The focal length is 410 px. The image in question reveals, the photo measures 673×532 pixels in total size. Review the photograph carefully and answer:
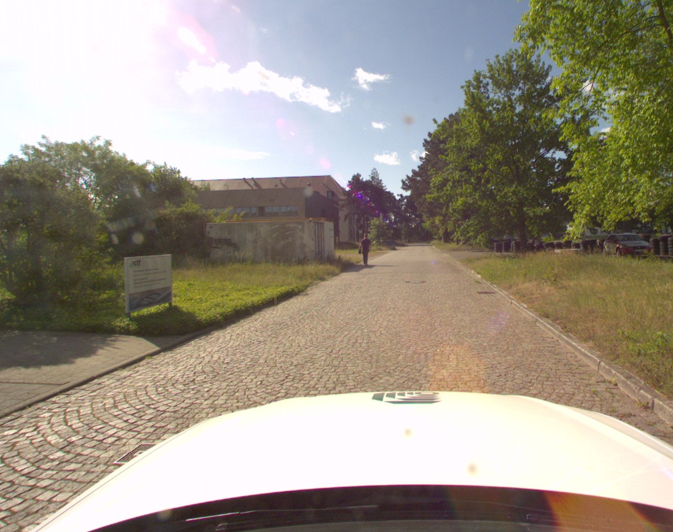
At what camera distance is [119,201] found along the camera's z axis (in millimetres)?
23100

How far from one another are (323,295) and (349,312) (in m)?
3.29

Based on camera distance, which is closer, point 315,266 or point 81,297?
point 81,297

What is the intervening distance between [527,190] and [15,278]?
18.9 metres

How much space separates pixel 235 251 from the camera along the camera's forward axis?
23.3m

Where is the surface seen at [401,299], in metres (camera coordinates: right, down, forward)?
(1.71, 0.83, 10.44)

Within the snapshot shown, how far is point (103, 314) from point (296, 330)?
382 cm

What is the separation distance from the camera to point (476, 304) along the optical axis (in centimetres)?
915

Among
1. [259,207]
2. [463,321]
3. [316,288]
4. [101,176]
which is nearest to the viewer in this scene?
[463,321]

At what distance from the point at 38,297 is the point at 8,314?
5.60ft

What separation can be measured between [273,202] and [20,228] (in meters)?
60.7

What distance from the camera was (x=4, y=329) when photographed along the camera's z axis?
25.9ft

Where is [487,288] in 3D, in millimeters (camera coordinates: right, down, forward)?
(4668, 683, 12087)

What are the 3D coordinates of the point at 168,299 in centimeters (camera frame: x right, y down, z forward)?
(-338, 64, 924)

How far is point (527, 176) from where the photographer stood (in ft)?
69.7

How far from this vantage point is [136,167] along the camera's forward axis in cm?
2525

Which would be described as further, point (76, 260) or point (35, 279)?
point (76, 260)

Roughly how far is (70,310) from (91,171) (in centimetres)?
1979

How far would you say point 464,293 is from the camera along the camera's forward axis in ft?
36.4

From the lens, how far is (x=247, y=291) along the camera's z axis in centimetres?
1216

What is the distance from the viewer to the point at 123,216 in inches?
924

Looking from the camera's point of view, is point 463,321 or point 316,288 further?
point 316,288

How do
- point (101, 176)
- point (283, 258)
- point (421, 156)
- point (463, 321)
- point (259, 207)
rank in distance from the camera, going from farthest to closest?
point (259, 207) > point (421, 156) > point (101, 176) > point (283, 258) > point (463, 321)
